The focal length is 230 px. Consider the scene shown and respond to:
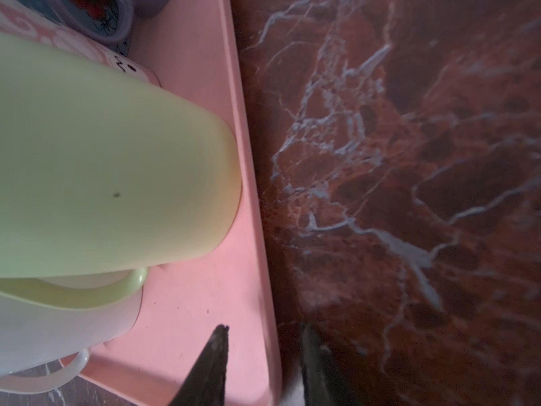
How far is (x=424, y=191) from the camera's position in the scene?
3.07 inches

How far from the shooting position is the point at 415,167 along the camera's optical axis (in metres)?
0.080

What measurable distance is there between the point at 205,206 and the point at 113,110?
0.150ft

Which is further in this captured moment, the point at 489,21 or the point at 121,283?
the point at 121,283

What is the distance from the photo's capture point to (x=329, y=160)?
0.096 m

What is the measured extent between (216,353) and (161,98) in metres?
0.094

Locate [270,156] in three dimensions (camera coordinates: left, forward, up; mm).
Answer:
(0, 111, 21)

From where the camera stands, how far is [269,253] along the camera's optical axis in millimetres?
109

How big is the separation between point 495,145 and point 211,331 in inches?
5.41

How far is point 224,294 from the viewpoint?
0.119 meters

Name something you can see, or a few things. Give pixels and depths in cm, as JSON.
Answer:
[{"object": "white mug", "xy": [15, 334], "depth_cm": 10.3}]

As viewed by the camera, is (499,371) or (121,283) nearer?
(499,371)

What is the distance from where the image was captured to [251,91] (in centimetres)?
12.0

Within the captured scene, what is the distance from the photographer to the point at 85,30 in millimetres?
141

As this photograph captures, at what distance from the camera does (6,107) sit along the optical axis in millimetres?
55

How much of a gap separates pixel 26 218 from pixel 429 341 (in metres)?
0.124

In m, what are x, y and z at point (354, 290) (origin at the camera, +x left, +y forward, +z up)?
(-0.032, 0.088, -0.031)

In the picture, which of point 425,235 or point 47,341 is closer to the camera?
point 425,235
